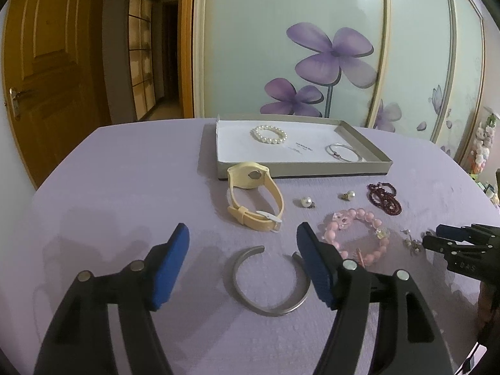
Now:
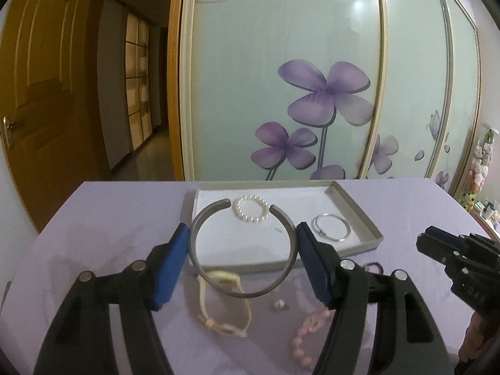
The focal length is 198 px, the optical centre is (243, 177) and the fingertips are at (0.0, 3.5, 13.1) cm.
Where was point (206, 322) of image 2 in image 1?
[239, 209]
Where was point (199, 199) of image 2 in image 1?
[219, 128]
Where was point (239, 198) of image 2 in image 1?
[257, 126]
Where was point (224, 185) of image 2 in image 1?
[242, 117]
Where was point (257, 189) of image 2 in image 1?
[273, 121]
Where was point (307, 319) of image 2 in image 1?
[336, 215]
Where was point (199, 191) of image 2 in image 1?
[218, 121]
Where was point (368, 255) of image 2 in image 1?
[380, 177]
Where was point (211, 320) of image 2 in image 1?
[243, 208]
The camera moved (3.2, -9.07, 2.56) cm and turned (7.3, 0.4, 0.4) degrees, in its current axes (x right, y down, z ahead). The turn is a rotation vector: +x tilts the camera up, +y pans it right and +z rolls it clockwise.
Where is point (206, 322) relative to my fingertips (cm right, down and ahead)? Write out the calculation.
In image 1: (239, 209)
Lens distortion: too large to triangulate
Depth ≈ 15.6 cm
Right of the camera ≈ -3.7 cm
Down from the camera ≈ 14.4 cm
Offset = (right, down, depth) − fingertips = (-3.7, 14.4, 15.6) − (0.0, 3.5, 13.1) = (-3.7, 10.9, 2.5) cm
Between the fingers? no
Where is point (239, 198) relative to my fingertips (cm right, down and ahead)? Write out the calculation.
In image 1: (257, 126)
Lens distortion: small
Corrected for the turn = (257, 126) rotated by (-7.3, -0.4, -0.4) degrees = (255, 152)
Disparity in y = 152 − 198 = -46 px
Pixels from centre = 152 − 177 = -25 px
Depth = (focal length × move down − pixels from centre × move ahead) ÷ disparity = (198 × (-9.07) − (-25) × 2.56) ÷ (-46) = (-1795.86 − (-64)) ÷ (-46) = -1731.86 ÷ (-46) = 37.6 cm
Right of the camera ≈ -0.9 cm
Down from the camera ≈ 3.9 cm
Offset = (right, down, depth) − fingertips = (-0.9, 3.9, 37.6) − (0.0, 3.5, 13.1) = (-0.9, 0.4, 24.5) cm
Between the fingers? no
